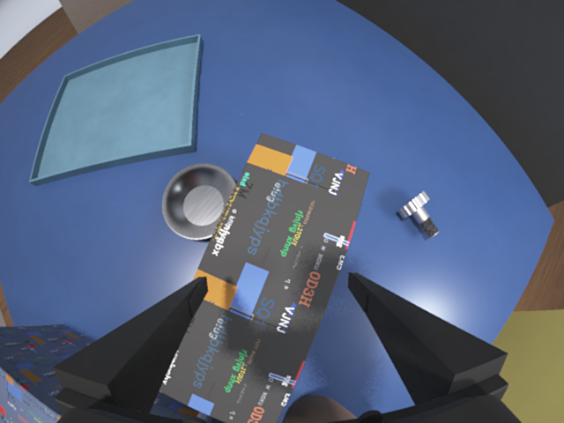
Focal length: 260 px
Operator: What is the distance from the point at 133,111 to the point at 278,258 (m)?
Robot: approx. 0.304 m
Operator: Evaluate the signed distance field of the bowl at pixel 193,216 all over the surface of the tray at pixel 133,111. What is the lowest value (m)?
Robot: approx. 0.029 m
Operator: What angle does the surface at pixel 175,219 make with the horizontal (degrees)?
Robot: approx. 44°
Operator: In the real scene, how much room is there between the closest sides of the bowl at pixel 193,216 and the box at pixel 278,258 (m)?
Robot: approx. 0.008 m
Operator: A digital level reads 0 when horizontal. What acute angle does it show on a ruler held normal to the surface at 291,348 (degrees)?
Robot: approx. 90°
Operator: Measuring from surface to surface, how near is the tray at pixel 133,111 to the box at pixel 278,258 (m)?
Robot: approx. 0.092 m
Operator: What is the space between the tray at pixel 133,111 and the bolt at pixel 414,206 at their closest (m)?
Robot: approx. 0.243 m
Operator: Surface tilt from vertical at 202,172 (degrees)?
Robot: approx. 44°
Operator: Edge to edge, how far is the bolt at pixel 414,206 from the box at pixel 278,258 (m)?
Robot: approx. 0.058 m
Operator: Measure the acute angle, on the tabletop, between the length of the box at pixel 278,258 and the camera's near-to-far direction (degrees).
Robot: approx. 17°
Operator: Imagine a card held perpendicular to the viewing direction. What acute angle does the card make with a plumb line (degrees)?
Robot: approx. 73°
